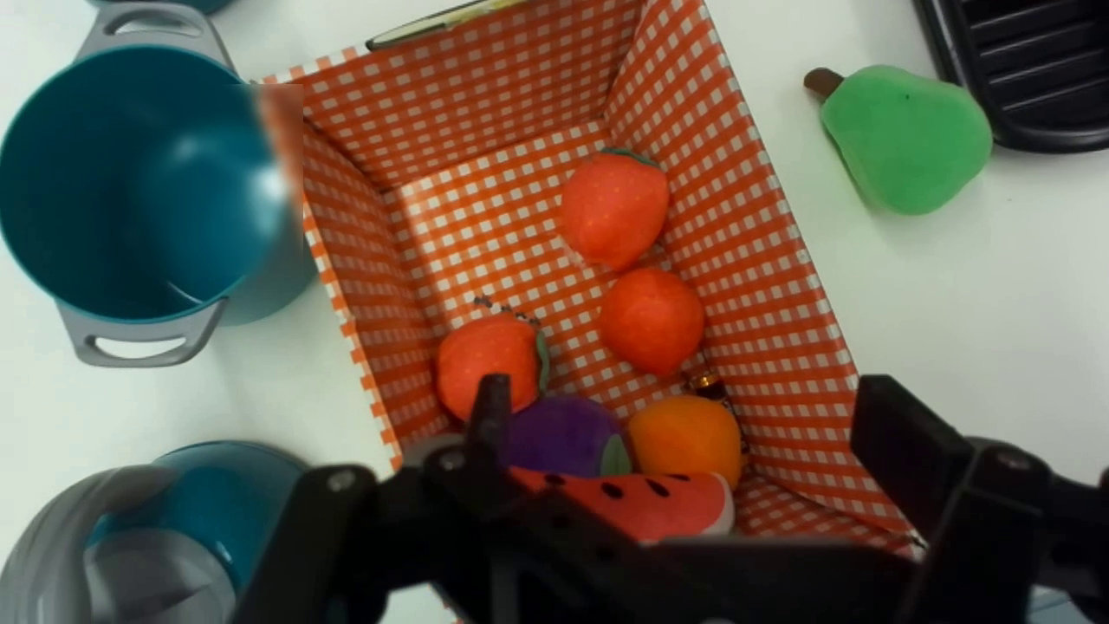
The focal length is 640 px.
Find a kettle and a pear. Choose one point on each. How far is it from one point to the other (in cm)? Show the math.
Kettle: at (160, 560), depth ≈ 24.7 cm
Pear: at (905, 144), depth ≈ 30.9 cm
Offset across the image ≈ 36.8 cm
Depth offset = 30.9 − 24.7 = 6.2 cm
Straight-line distance = √(offset across the image² + depth offset²) = √(36.8² + 6.2²) = 37.3 cm
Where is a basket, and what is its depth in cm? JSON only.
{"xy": [762, 295], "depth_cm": 27.4}
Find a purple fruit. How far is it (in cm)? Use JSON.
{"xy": [558, 437], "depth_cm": 26.8}
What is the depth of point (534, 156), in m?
0.333
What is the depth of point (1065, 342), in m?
0.360
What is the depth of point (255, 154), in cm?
32.7
